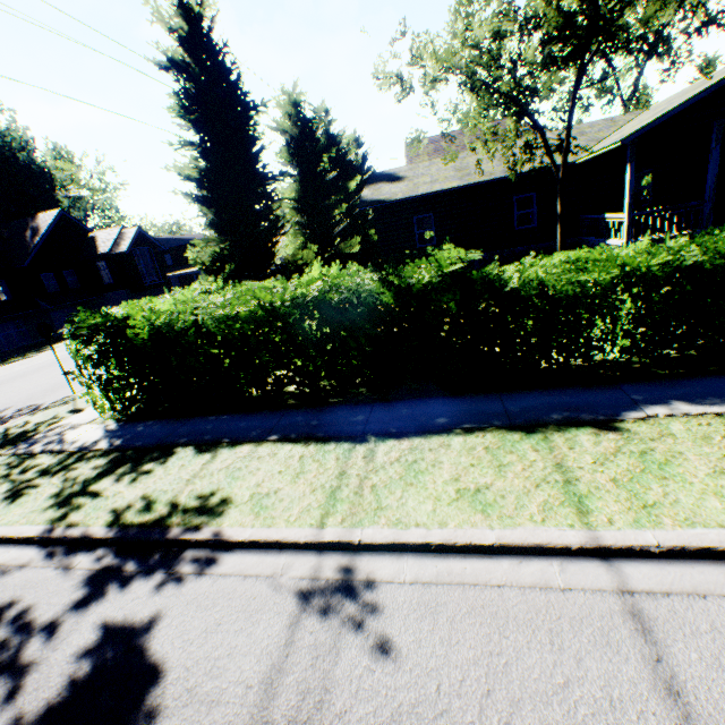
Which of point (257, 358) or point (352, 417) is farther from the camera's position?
point (257, 358)

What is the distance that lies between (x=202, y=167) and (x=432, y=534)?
13.2 m

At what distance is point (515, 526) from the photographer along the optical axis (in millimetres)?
3586

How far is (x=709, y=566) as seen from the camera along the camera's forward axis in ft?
9.82

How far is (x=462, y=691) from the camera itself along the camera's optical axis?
2504 mm

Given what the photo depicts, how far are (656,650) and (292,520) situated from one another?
334 cm

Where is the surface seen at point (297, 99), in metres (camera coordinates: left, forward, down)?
(3.43, 19.11, -13.88)

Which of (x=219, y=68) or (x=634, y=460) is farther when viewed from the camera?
(x=219, y=68)

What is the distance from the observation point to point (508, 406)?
229 inches

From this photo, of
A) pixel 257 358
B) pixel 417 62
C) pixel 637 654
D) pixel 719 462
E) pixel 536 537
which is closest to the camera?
pixel 637 654

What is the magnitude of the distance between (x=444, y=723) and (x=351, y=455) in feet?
10.4

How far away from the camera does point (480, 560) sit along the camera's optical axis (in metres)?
3.44

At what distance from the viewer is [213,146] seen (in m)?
12.0

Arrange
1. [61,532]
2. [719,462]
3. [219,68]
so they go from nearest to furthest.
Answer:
[719,462], [61,532], [219,68]

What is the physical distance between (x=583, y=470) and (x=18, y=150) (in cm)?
6494

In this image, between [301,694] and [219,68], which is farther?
[219,68]

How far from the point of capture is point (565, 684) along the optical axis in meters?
2.44

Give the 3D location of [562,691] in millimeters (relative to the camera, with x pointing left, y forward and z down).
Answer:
(-1327, 2406, 2184)

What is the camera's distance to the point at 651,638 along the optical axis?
260 cm

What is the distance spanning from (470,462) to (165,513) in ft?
13.3

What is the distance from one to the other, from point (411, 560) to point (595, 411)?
139 inches

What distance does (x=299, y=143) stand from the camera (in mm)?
18922

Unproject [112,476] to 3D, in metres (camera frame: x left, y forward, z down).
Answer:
(4.14, 6.00, 1.89)
